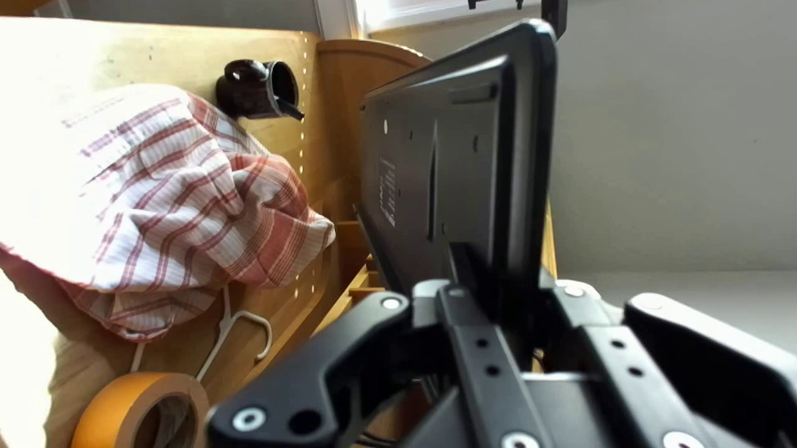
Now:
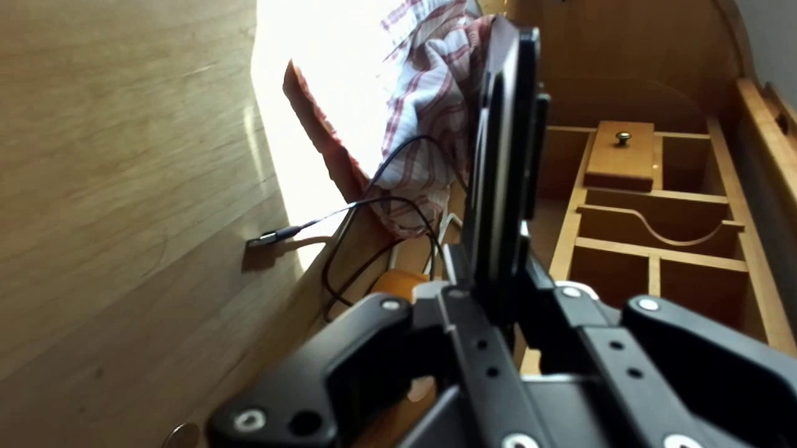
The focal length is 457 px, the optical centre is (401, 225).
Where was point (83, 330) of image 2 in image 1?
out of view
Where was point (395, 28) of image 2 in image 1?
[99, 155]
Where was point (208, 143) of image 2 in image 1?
out of view
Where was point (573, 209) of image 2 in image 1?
[347, 293]
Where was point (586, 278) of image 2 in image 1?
hidden
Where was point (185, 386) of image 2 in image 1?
out of view
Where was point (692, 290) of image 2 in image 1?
hidden
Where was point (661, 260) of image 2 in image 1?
hidden
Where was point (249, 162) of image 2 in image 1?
out of view
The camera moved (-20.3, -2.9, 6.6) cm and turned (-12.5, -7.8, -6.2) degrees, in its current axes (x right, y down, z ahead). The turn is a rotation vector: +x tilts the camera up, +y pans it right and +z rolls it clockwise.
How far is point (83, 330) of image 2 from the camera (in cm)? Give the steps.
Same point in image 1: out of view, so can't triangulate
Estimated depth ~ 19.2 cm
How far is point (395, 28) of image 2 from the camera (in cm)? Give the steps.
Same point in image 1: (99, 155)
Lens distortion: small
With the camera's turn undone = (99, 155) rotated by (12.5, 7.8, 6.2) degrees = (180, 28)
Shift in x = 180 - 395 = -215 px
Pixels from centre = 180 - 401 = -221 px
Depth = (focal length * move right - pixels from centre * move ahead) / shift = (457 * (-20.3) - (-221) * 6.6) / (-215) = (-9277.1 - (-1458.6)) / (-215) = -7818.5 / (-215) = 36.4 cm
